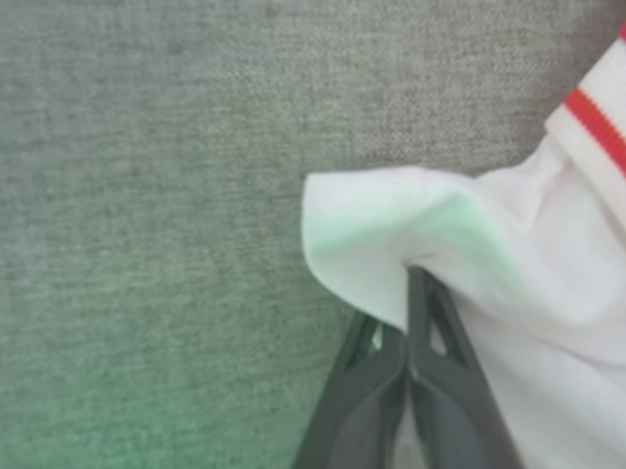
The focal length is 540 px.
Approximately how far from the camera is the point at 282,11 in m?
0.100

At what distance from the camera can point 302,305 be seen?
0.335 ft

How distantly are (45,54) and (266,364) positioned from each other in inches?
2.69

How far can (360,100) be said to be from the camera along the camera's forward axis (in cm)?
9.9

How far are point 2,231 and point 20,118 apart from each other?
0.020 m

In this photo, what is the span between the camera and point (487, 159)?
9.7 cm

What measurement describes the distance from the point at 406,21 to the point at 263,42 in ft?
0.087

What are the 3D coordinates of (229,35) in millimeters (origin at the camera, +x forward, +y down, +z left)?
(101, -36, 15)

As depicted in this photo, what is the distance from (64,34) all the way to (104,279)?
4.4 centimetres

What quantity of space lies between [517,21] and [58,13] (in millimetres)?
84

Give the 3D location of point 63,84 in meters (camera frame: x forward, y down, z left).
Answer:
(0.103, -0.027, 0.044)

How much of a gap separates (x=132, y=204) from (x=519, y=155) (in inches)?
2.79

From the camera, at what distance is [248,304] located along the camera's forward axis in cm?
10.3

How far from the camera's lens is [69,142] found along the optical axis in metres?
0.104

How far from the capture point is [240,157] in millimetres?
101

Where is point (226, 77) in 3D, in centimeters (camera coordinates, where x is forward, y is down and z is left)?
(10.1, -2.9, 1.5)

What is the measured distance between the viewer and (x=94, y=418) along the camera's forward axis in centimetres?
10.6

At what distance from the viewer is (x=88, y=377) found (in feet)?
0.346
